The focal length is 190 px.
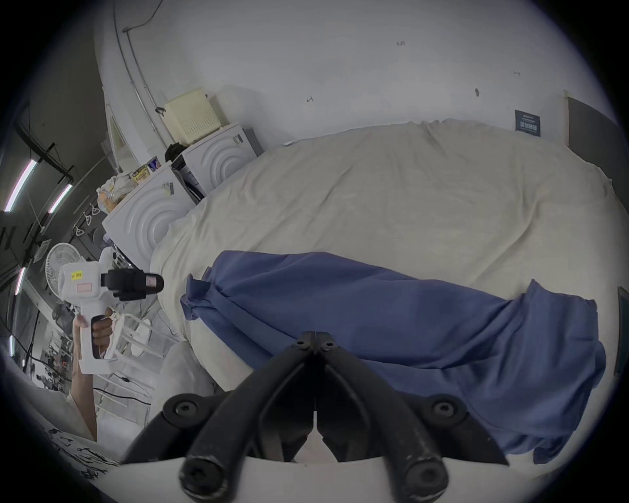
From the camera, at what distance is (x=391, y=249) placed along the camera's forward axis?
0.810 feet

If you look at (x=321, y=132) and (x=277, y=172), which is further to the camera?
(x=321, y=132)

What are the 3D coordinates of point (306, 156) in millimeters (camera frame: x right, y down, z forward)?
(-32, -397, 709)

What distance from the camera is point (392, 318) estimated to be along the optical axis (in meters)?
0.16

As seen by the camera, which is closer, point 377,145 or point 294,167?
point 377,145

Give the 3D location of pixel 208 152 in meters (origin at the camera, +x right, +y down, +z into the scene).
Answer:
(-0.724, -0.678, 1.028)

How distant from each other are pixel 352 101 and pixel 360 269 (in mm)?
1089

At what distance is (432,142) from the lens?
43.9 centimetres

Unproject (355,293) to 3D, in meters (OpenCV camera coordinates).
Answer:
(0.043, 0.044, 0.189)

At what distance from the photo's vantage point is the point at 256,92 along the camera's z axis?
1.02 meters

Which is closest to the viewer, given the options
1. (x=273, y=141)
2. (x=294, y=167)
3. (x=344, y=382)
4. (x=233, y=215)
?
(x=344, y=382)

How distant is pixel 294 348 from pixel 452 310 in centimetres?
15.0

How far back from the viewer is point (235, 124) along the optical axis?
3.737 feet

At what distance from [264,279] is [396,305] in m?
0.18

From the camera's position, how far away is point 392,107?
2.463 feet

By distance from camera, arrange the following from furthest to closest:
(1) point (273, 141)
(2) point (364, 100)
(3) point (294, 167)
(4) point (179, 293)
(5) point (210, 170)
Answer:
(1) point (273, 141) > (5) point (210, 170) > (2) point (364, 100) > (3) point (294, 167) > (4) point (179, 293)

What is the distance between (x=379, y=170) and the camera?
0.41 m

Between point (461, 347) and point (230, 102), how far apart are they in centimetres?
192.7

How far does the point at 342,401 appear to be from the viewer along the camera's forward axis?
0.194ft

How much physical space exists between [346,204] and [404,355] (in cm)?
28.8

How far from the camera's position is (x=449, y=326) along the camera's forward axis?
130 mm

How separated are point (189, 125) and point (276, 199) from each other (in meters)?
1.34

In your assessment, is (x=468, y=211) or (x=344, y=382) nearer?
(x=344, y=382)
